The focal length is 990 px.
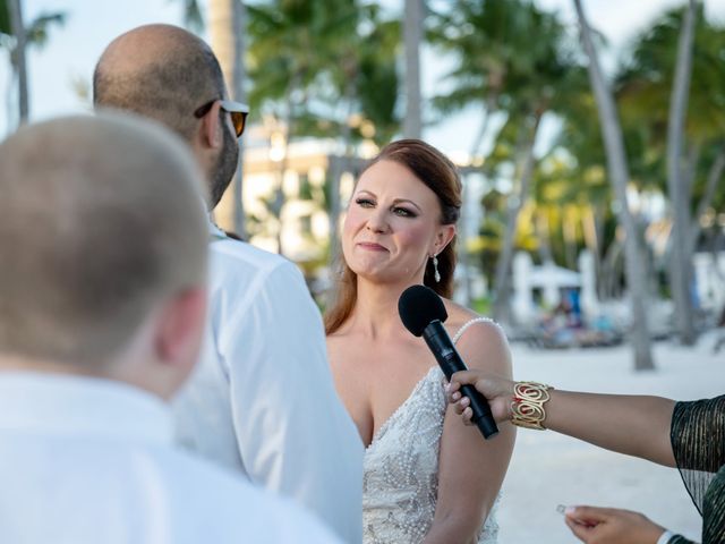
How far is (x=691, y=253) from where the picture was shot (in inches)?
1459

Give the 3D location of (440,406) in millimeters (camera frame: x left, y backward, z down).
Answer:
(-258, -3283, 447)

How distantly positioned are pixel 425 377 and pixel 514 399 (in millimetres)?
618

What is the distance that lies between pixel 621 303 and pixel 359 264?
59.1 meters

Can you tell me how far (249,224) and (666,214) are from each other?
28.3 meters

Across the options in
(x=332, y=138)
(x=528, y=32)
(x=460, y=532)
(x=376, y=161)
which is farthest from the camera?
(x=332, y=138)

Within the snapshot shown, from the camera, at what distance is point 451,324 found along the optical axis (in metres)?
3.40

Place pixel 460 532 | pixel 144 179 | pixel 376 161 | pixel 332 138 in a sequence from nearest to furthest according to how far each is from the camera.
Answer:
pixel 144 179 < pixel 460 532 < pixel 376 161 < pixel 332 138

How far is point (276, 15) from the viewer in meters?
36.0

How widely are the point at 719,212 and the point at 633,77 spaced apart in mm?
24374

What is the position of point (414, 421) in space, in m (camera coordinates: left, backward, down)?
(-0.17, -3.24, 0.49)

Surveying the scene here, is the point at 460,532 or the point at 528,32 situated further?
the point at 528,32

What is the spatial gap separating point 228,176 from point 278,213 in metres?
34.3

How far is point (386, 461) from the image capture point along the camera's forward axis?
3.23 meters

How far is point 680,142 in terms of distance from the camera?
28.1 metres

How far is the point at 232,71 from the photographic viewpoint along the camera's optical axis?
34.8 feet

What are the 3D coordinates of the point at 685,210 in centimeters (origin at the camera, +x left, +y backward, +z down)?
(-1061, -3234, -203)

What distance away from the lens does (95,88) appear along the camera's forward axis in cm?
202

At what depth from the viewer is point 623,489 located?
913 cm

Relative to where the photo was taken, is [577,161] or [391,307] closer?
[391,307]

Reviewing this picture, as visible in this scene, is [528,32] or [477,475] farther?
[528,32]

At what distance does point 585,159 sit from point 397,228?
49.2 metres

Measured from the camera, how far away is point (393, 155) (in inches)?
140
